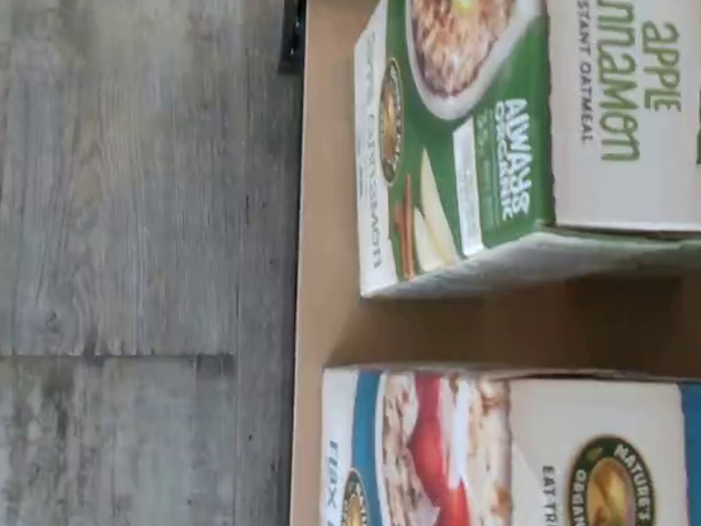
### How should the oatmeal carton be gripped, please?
Gently, to avoid crushing the cardboard

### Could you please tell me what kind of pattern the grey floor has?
Wood-grain planks

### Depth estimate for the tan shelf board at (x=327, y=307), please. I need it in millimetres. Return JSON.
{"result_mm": 370}

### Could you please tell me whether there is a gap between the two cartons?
Yes, there is a gap between the two cartons.

